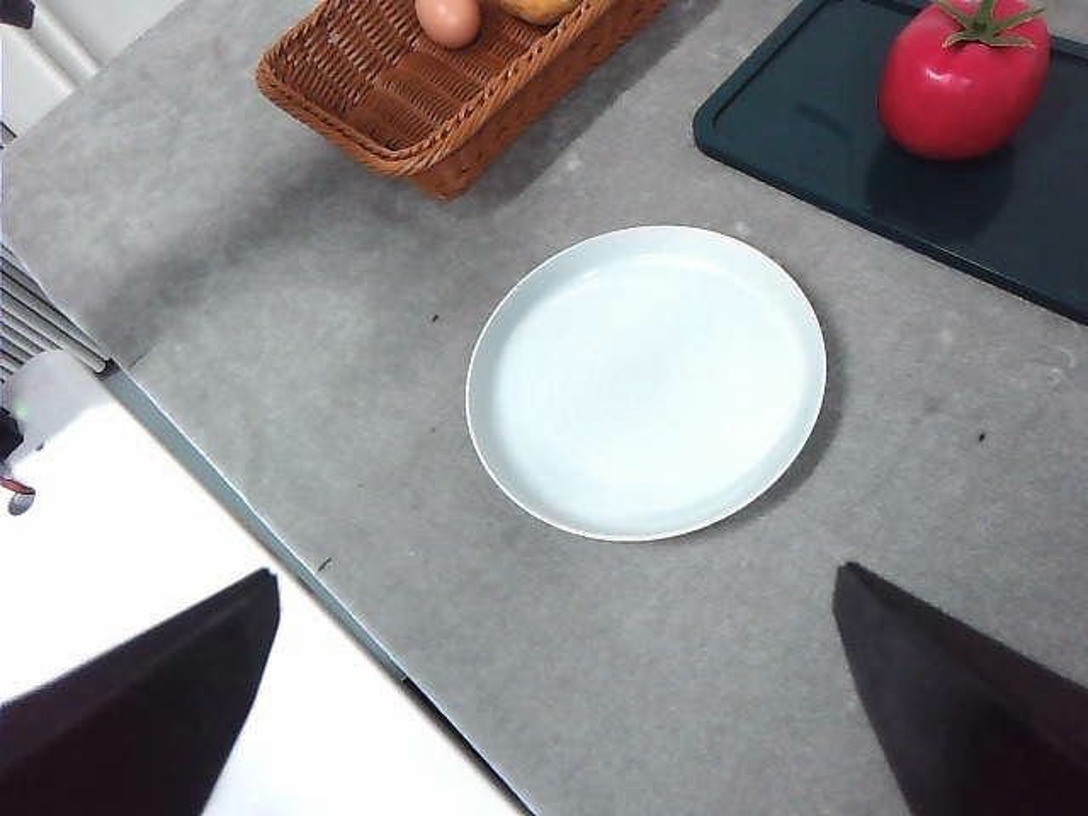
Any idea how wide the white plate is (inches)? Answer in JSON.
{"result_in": 7.2}
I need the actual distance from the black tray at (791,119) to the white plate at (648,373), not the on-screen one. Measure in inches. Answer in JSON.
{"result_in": 7.4}
